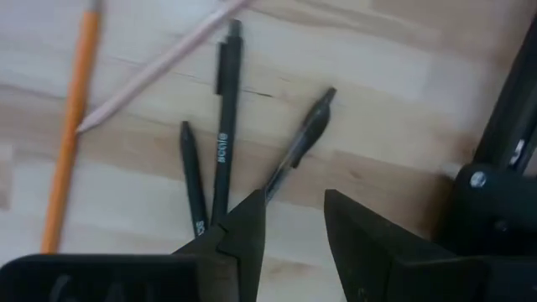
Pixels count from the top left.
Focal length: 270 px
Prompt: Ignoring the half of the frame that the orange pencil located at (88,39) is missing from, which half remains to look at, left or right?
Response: left

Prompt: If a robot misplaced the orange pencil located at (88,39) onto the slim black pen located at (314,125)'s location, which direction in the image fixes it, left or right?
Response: left

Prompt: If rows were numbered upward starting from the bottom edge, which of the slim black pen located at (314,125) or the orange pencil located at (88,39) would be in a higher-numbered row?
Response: the orange pencil

